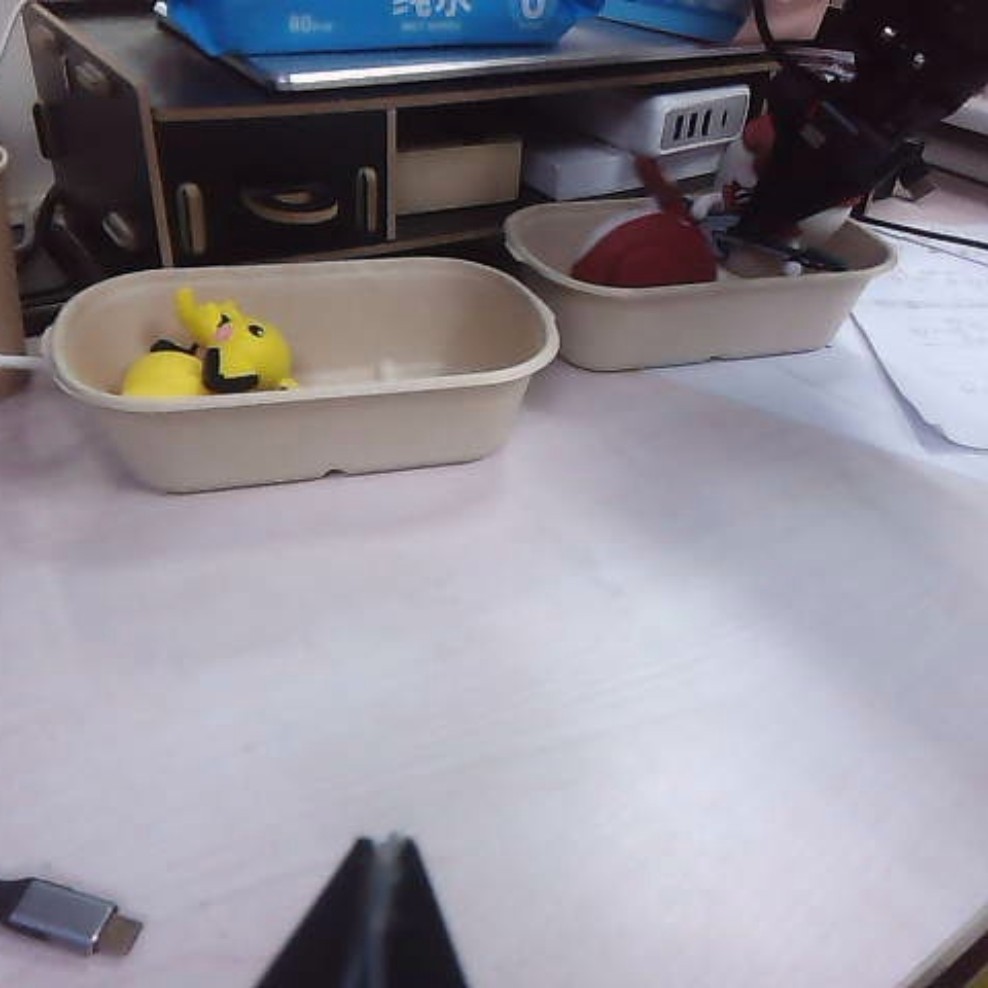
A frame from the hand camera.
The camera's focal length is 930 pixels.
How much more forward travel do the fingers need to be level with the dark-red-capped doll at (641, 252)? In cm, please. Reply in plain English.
The gripper's remaining advance to be level with the dark-red-capped doll at (641, 252) is 34.5 cm.
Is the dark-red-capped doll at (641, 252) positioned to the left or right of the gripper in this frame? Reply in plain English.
The dark-red-capped doll at (641, 252) lies to the gripper's right.
